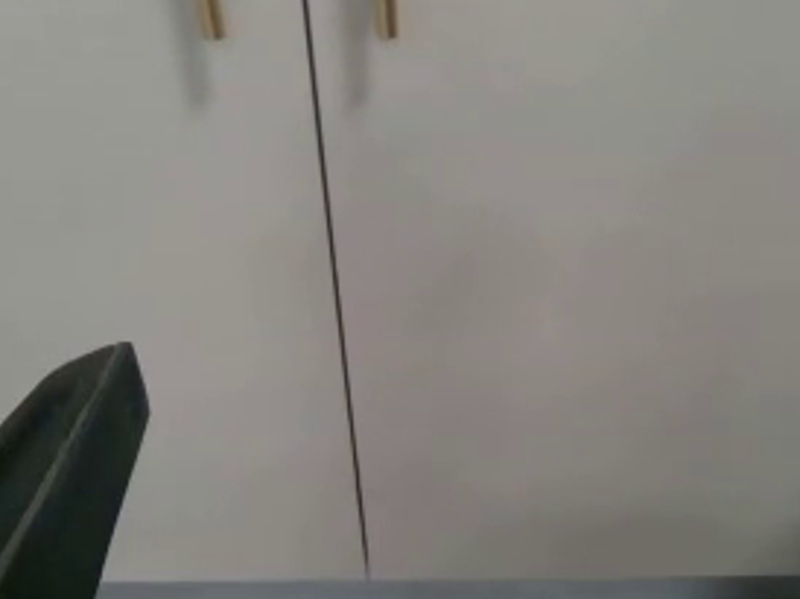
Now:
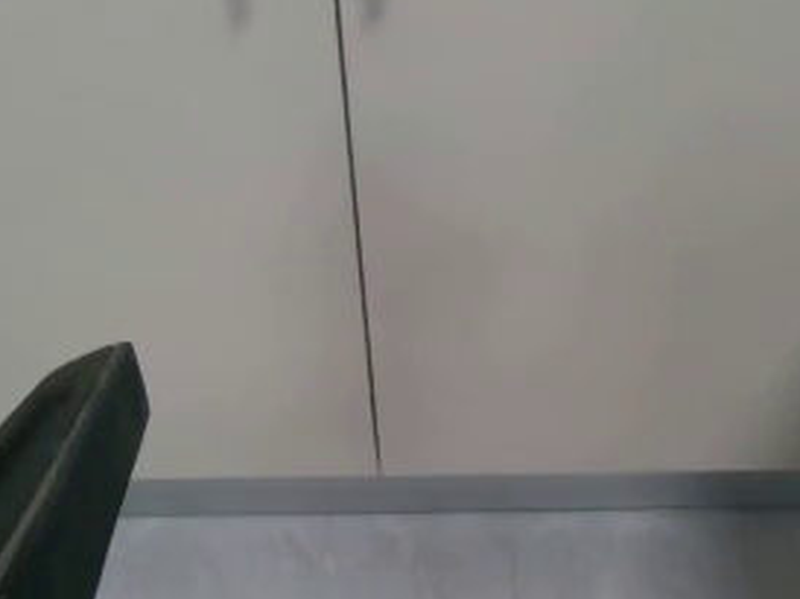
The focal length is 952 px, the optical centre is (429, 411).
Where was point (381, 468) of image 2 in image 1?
[370, 573]
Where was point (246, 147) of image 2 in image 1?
[212, 240]
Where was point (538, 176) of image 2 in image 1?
[550, 273]
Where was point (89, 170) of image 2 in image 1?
[29, 266]
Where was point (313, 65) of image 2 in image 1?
[288, 152]
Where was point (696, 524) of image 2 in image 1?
out of view
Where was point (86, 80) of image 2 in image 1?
[21, 167]
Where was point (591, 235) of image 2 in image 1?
[609, 335]
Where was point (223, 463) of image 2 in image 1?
[194, 566]
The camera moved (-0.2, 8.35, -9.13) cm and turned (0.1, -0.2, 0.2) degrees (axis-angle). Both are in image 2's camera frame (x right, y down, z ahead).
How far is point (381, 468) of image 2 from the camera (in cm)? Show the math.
Same point in image 1: (370, 573)
Lens distortion: small
Without the rotation = (370, 573) rotated by (-0.1, 0.2, -0.2) degrees = (374, 575)
Parallax in y = 575 - 468 = 107 px
Pixels from centre = 575 - 411 = 164 px
Depth = (focal length * move down - pixels from centre * move ahead) / parallax = (952 * 8.35 - 164 * (-9.13)) / 107 = (7949.2 - (-1497.32)) / 107 = 9446.52 / 107 = 88.3 cm
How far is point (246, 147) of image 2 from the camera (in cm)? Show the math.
Same point in image 1: (212, 240)
Lens distortion: small
Without the rotation = (212, 240) rotated by (-0.1, 0.2, -0.2) degrees = (215, 243)
Parallax in y = 243 - 147 = 96 px
Pixels from centre = 243 - 411 = -168 px
Depth = (focal length * move down - pixels from centre * move ahead) / parallax = (952 * 8.35 - (-168) * (-9.13)) / 96 = (7949.2 - 1533.84) / 96 = 6415.36 / 96 = 66.8 cm
